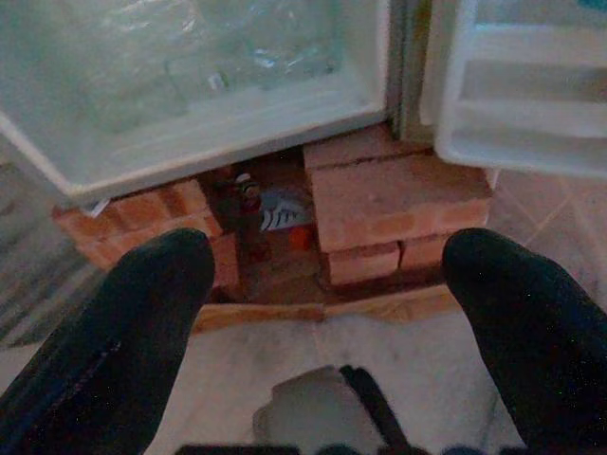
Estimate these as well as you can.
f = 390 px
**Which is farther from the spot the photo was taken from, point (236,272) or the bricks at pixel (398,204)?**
Farther: point (236,272)

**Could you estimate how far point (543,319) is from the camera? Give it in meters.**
Roughly 0.067 meters.

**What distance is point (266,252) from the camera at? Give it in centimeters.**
Its depth is about 63.8 centimeters.

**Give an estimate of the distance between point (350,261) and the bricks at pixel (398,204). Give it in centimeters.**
The distance is about 9.6 centimeters.

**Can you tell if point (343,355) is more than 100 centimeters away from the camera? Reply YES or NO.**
NO

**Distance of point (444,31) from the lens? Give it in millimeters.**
I'd say 301 millimeters.

